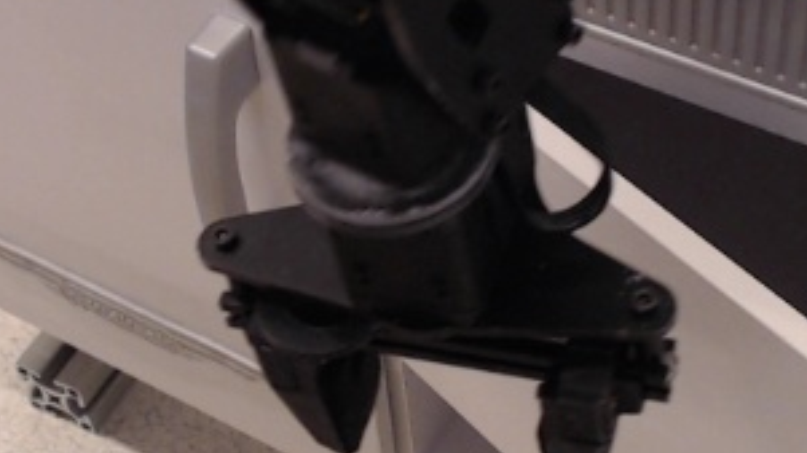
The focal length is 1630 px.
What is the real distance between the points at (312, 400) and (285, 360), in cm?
1.7
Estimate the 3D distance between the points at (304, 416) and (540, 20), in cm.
13.3
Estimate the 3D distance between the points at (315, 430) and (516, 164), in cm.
8.7
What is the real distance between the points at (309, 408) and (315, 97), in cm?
11.0
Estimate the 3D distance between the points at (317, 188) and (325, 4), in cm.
3.7
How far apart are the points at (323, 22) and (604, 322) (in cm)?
9.0
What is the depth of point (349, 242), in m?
0.32
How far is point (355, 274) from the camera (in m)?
0.32
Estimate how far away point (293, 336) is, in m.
0.35
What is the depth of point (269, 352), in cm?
35.2
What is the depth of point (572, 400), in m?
0.33
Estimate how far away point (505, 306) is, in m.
0.33
